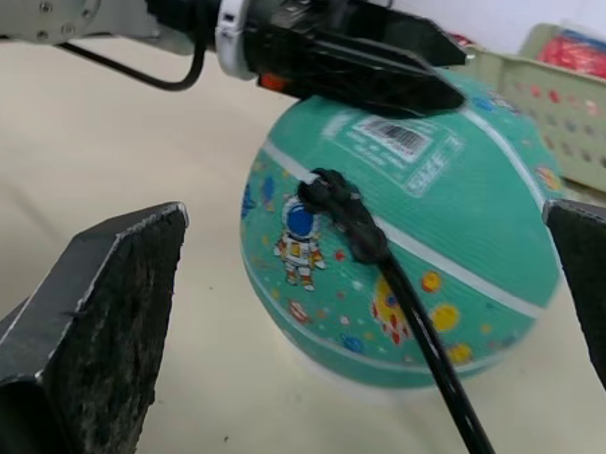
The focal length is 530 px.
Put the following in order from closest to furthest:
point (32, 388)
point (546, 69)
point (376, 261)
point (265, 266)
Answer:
point (32, 388) → point (376, 261) → point (265, 266) → point (546, 69)

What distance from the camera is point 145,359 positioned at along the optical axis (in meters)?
0.08

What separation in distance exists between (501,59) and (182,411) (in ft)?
1.49

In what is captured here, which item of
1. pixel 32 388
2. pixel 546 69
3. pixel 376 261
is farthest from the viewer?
pixel 546 69

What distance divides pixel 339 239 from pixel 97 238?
6.96 inches

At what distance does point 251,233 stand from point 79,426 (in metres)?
0.22

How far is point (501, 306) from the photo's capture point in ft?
0.84

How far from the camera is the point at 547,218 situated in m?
0.10

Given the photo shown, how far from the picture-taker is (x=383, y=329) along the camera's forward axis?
0.25 metres

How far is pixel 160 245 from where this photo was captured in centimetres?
9.0

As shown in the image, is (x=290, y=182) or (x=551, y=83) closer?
(x=290, y=182)

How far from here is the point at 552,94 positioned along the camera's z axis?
0.52 meters

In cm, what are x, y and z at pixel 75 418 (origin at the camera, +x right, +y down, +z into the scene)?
(-2.7, 2.2, 6.4)

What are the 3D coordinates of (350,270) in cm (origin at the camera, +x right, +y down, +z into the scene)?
(2.2, 2.0, 24.8)

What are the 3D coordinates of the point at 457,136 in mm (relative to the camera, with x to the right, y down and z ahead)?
(74, -43, 245)

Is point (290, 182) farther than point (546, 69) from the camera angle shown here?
No

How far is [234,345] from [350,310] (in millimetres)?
86

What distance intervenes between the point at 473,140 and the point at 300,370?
157 mm

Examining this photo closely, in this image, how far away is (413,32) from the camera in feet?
0.97

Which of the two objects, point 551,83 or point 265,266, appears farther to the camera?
point 551,83

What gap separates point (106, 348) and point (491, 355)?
24.0 centimetres

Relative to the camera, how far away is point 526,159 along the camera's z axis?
24.9cm

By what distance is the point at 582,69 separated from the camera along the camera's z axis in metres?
0.65
